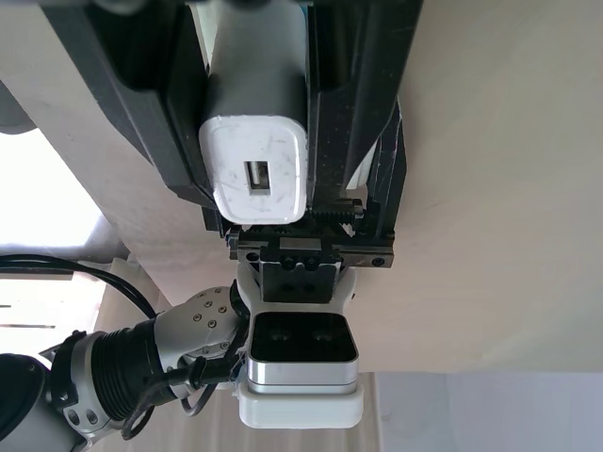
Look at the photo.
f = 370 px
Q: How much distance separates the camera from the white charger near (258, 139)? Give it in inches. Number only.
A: 2.9
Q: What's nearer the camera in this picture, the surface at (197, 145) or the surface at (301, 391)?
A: surface at (197, 145)
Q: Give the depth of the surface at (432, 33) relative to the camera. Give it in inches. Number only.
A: 5.7
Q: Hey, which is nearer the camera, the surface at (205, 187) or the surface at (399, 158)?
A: surface at (205, 187)
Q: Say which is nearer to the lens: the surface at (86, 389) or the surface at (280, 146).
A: surface at (280, 146)
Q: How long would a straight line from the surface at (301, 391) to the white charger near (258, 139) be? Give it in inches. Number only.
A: 4.0
